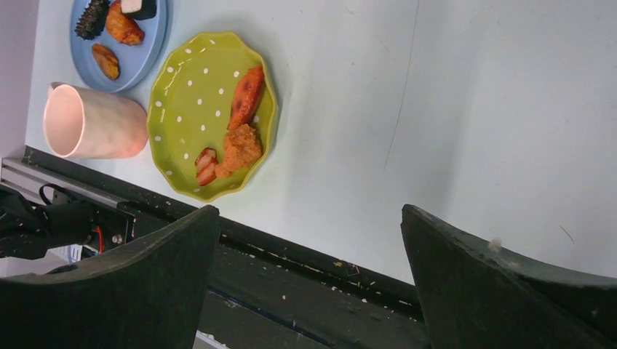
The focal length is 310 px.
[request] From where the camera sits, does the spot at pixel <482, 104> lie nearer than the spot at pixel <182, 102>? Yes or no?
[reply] yes
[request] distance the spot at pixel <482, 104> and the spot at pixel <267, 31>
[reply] The distance is about 23.6 cm.
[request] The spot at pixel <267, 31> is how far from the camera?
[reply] Depth: 35.0 cm.
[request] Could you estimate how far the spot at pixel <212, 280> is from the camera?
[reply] 38.6 cm.
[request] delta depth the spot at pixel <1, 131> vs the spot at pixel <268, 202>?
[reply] That's about 24.9 cm.
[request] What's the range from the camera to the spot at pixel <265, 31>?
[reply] Estimated at 35.1 cm.
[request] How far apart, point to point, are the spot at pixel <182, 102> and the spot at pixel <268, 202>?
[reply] Estimated: 17.4 cm.
